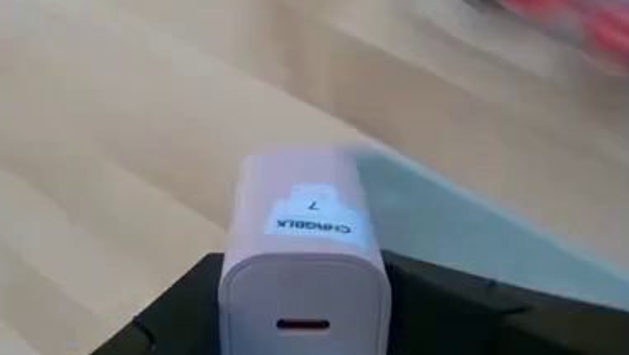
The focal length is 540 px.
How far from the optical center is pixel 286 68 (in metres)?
0.33

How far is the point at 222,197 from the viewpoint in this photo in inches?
13.14

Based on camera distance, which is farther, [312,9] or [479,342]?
[312,9]

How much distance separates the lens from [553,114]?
0.30m

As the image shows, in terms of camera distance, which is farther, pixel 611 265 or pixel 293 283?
pixel 611 265

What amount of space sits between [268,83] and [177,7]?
0.281 feet

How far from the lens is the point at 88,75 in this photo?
361 millimetres

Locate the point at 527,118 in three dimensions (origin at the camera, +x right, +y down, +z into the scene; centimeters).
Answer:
(11.4, -3.2, 30.6)

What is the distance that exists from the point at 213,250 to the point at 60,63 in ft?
0.58

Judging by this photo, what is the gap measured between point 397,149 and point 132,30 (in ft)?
0.64

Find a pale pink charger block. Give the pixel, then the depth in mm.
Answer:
[304,324], 85 mm

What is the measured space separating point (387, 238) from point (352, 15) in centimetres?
13.5

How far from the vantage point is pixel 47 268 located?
353 mm

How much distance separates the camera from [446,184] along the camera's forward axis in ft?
1.02

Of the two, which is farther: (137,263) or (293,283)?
(137,263)

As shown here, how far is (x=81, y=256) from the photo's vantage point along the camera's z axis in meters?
0.35

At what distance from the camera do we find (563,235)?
0.30 m

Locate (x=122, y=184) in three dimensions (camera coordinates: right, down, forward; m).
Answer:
(-0.129, 0.004, 0.348)
